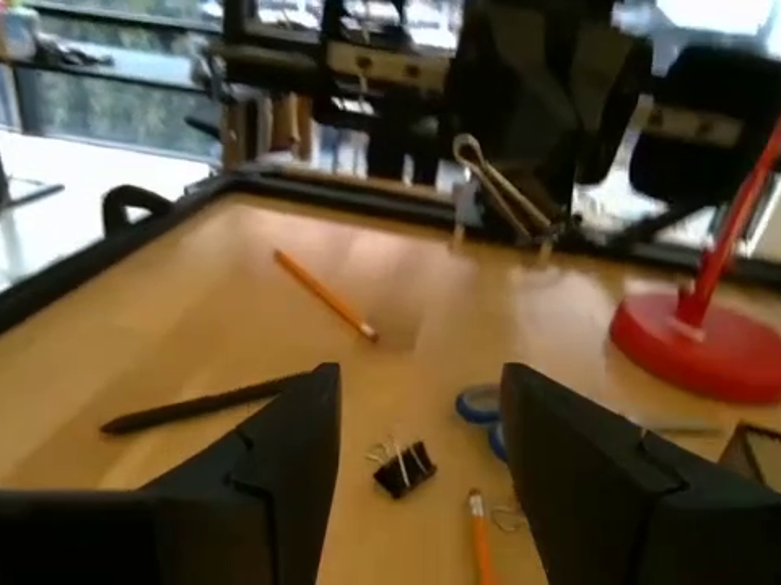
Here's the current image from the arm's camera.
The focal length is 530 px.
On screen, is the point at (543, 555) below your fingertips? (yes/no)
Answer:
Yes
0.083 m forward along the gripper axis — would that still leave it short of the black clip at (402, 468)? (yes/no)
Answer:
Yes
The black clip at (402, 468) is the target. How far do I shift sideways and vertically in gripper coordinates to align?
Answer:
0.008 m to the right, then 0.136 m down
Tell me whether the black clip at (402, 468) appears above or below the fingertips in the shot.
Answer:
Below
